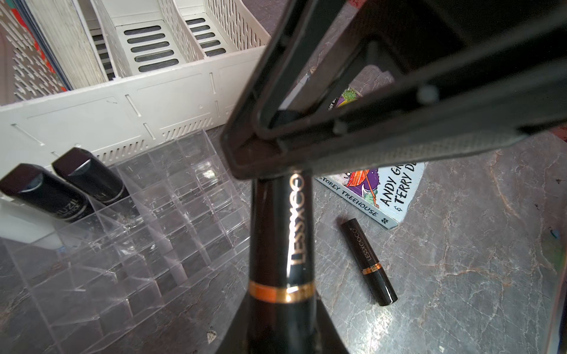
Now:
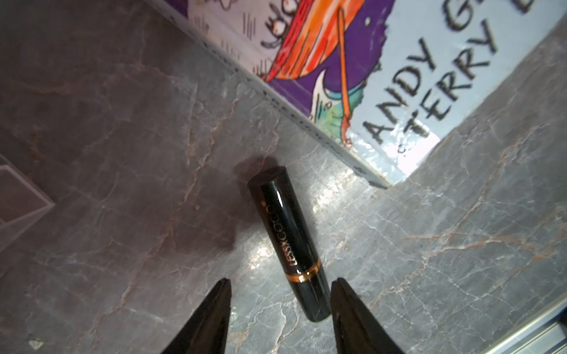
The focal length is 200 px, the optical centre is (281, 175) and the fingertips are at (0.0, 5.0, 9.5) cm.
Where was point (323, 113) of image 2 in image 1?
[366, 196]
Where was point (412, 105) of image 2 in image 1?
[394, 193]
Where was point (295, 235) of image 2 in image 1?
[366, 246]
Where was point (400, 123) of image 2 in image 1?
[392, 199]
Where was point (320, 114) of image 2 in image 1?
[365, 196]
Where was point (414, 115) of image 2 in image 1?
[396, 196]
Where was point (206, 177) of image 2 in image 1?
[319, 226]
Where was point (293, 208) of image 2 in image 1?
[363, 234]
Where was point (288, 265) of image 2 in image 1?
[366, 261]
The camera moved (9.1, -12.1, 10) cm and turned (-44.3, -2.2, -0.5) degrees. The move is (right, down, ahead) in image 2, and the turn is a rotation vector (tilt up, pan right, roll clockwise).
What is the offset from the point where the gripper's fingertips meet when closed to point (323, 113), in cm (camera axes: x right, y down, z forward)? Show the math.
In image 1: (366, 196)
Lens distortion: small, but non-square pixels can throw off triangulation
Estimated depth ≈ 7.7 cm
Right of the camera ≈ 1.6 cm
Down from the camera ≈ -2.2 cm
From the fingertips = (right, down, depth) - fingertips = (1.6, -2.2, 7.7) - (0.0, 5.0, 9.5) = (1.6, -7.2, -1.8) cm
Is that point where the fingertips would close? no
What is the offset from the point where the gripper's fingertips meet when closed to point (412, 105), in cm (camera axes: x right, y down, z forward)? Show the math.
In image 1: (394, 193)
Lens distortion: small, but non-square pixels can throw off triangulation
Estimated depth ≈ 7.6 cm
Right of the camera ≈ 5.0 cm
Down from the camera ≈ -2.5 cm
From the fingertips = (right, down, depth) - fingertips = (5.0, -2.5, 7.6) - (0.0, 5.0, 9.5) = (5.0, -7.5, -1.9) cm
Is that point where the fingertips would close? no
